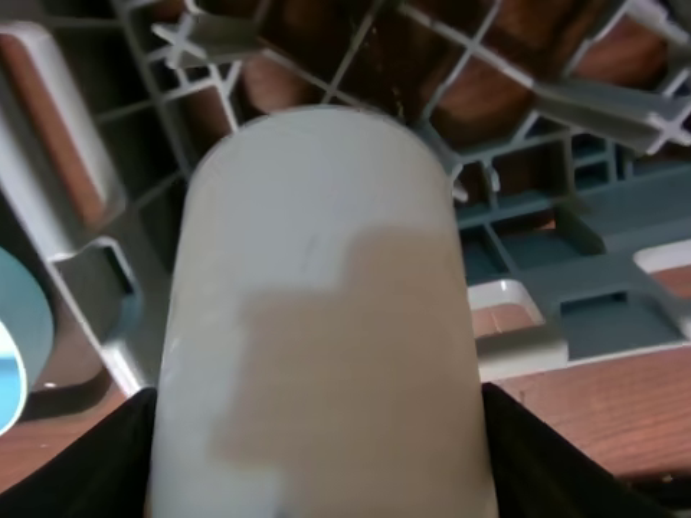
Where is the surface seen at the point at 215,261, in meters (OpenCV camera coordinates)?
(-0.024, 0.000, 0.084)

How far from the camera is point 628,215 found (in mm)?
174

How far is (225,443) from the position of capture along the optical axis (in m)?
0.067

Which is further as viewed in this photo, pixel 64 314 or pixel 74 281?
pixel 64 314

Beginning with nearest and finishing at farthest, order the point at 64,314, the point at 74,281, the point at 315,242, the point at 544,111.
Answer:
the point at 315,242 < the point at 74,281 < the point at 544,111 < the point at 64,314

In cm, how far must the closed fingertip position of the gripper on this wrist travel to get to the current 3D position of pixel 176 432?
3.0

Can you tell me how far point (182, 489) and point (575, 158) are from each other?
0.631 feet

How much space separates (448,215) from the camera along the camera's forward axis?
101 millimetres

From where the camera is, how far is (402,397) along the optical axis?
2.83 inches

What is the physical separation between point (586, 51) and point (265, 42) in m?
0.124

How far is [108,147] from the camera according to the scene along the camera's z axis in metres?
0.149

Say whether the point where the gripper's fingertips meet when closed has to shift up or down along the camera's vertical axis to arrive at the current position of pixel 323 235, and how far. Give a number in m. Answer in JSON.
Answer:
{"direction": "up", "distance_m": 0.039}

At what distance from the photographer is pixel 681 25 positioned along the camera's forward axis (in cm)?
17.7

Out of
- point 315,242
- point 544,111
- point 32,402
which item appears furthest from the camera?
point 32,402

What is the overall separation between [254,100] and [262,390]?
15.3 cm

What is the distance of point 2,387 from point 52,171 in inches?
7.59

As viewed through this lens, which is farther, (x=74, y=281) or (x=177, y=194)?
(x=177, y=194)

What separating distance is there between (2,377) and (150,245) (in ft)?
0.562

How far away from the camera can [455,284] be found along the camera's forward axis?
92 mm

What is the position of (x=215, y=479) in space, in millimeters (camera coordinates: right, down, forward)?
(-19, 32, 66)

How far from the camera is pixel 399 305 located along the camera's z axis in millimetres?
79

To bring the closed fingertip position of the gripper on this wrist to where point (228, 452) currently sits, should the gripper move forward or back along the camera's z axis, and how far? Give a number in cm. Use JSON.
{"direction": "back", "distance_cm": 2.8}

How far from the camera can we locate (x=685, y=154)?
197 millimetres

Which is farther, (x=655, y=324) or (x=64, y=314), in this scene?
(x=64, y=314)

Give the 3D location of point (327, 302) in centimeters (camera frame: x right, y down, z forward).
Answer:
(-0.3, 0.7, 7.5)

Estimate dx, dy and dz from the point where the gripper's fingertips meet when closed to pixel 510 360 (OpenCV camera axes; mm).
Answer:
(58, -3, 53)

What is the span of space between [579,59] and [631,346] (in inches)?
4.42
